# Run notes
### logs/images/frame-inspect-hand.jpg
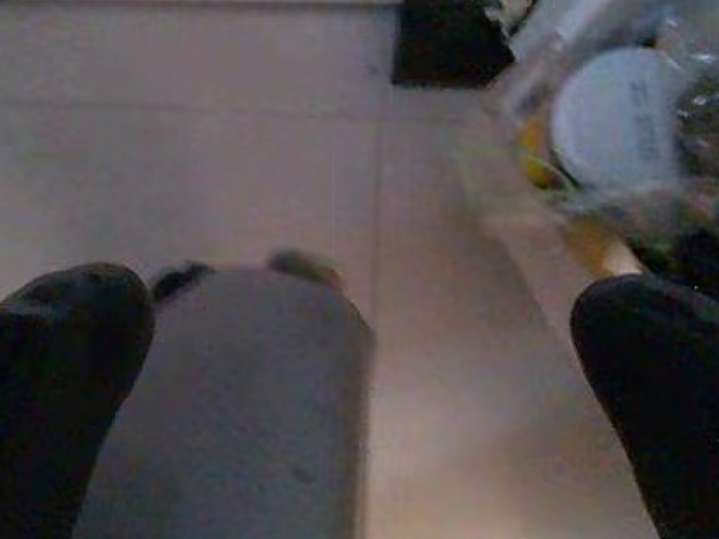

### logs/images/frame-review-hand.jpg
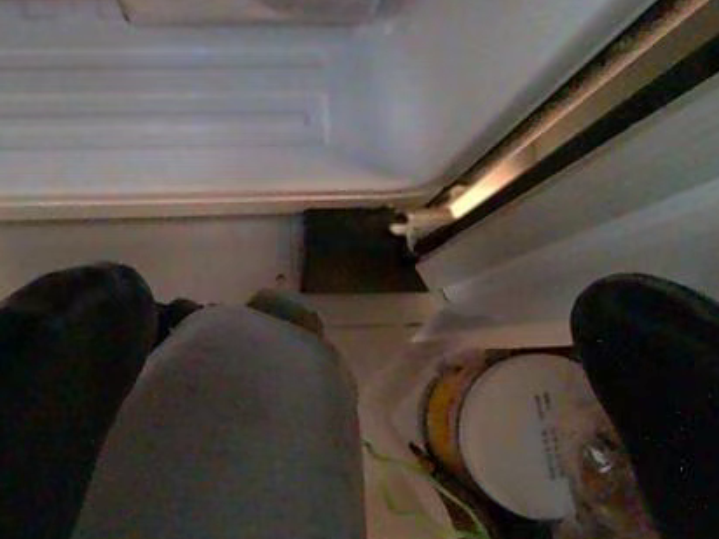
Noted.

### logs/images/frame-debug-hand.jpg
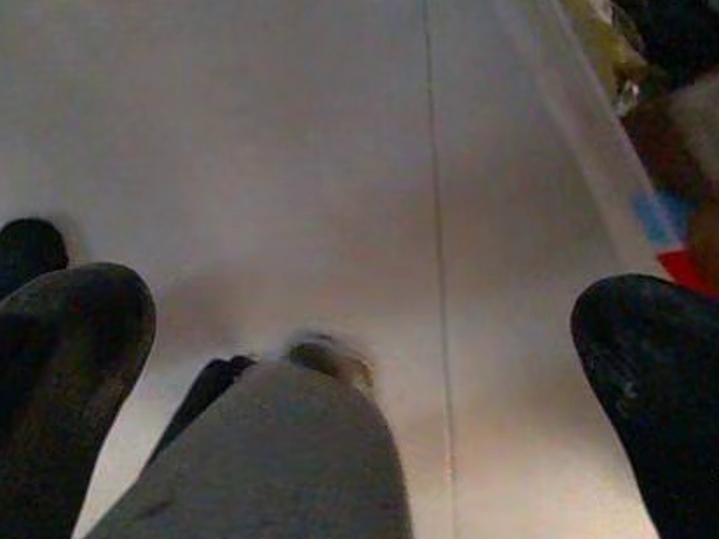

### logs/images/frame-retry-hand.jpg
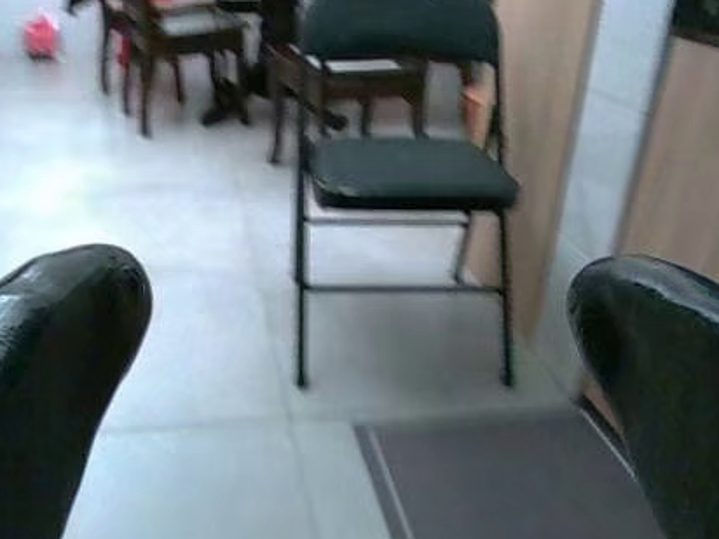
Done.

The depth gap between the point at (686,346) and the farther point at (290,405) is 48.7 inches.
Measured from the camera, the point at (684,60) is 42.8 inches away.
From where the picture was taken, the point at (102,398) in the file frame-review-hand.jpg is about 3.5 inches away.
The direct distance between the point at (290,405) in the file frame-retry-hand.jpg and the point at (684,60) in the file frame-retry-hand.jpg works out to 34.2 inches.
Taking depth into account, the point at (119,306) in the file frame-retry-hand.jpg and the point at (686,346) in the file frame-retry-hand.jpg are 2.7 inches apart.
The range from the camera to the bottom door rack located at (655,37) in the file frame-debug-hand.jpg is 15.6 inches.
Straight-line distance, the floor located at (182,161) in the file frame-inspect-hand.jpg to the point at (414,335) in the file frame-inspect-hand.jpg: 8.7 inches.
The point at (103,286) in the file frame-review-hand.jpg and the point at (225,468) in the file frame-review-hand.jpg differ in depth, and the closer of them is the point at (103,286) in the file frame-review-hand.jpg.
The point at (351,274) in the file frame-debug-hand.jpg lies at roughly 23.4 inches from the camera.
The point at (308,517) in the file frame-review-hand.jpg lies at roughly 4.3 inches from the camera.
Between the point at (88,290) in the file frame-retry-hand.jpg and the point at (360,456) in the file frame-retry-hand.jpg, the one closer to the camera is the point at (88,290) in the file frame-retry-hand.jpg.
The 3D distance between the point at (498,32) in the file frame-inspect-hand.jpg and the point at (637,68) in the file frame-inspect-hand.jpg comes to 8.7 inches.
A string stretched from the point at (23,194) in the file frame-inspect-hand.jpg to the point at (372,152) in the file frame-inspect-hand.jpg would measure 10.7 inches.
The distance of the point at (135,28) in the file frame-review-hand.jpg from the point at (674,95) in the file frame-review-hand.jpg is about 12.1 inches.
